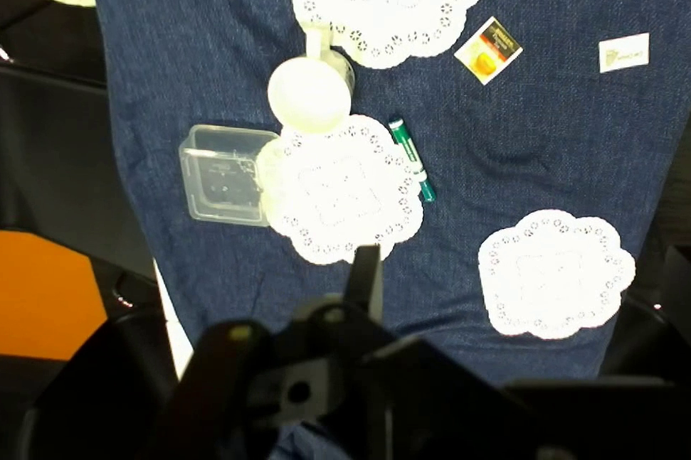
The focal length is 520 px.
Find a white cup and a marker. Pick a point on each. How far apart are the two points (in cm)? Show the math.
White cup: pixel (312, 80), depth ≈ 59.4 cm
Marker: pixel (398, 128), depth ≈ 70.0 cm
Gap in the image plane ≈ 10.0 cm
Depth gap = 70.0 - 59.4 = 10.6 cm
Distance = √(gap in the image plane² + depth gap²) = √(10.0² + 10.6²) = 14.6 cm
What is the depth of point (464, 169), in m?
0.735
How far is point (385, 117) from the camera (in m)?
0.702
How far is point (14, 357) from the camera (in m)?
2.035
